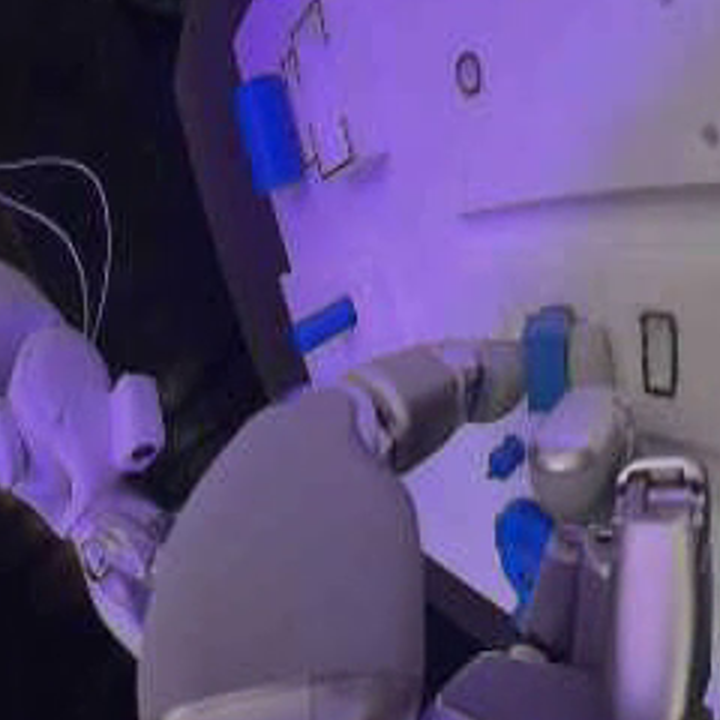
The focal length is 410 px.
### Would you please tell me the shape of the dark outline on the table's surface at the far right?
A rectangle

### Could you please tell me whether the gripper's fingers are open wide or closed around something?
Closed around a blue object

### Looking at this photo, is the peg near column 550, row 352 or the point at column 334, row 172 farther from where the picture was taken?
point at column 334, row 172

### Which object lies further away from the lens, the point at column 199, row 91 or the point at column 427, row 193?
point at column 199, row 91

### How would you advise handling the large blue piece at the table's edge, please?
Grip it securely so it doesn't fall

